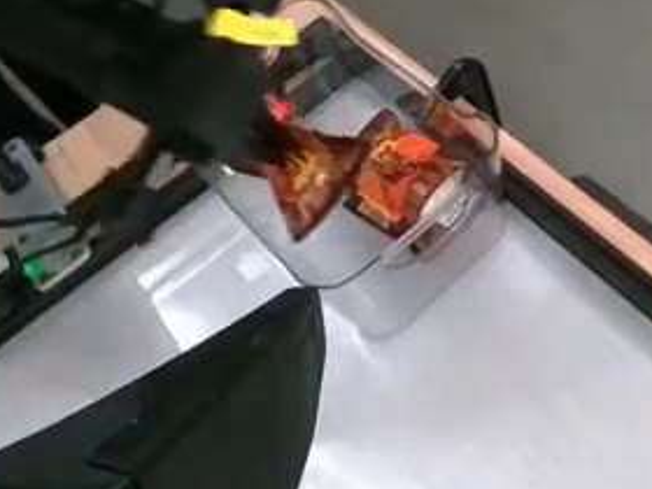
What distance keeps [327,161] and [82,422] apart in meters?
0.43

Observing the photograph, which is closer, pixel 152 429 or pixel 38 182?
pixel 152 429

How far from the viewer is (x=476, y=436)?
51.3cm

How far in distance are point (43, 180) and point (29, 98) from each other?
230mm

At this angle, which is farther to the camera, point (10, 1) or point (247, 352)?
point (10, 1)

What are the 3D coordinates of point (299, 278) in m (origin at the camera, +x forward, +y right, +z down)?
(0.628, -0.019, 0.026)

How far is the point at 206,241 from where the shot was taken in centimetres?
69.1

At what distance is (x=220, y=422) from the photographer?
0.08 m

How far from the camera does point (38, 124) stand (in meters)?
0.94

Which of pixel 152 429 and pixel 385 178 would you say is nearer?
pixel 152 429

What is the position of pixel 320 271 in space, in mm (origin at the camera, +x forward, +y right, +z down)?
(623, -2, 21)

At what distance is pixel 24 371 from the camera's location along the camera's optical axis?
685 mm

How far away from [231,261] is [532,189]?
26.1 centimetres

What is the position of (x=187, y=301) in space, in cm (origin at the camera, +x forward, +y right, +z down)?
(66.2, -11.1, 4.6)

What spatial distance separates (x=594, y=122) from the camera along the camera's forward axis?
1615 millimetres

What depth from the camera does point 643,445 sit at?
46.8 centimetres

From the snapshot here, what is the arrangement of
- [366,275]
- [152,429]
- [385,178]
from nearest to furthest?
[152,429]
[366,275]
[385,178]

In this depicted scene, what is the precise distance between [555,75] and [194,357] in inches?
69.94

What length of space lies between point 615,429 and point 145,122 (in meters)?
0.34

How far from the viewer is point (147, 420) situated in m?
0.07

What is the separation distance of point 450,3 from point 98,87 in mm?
1725

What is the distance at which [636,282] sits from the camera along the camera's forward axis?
0.52 m

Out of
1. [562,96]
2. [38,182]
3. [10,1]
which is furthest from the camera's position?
[562,96]
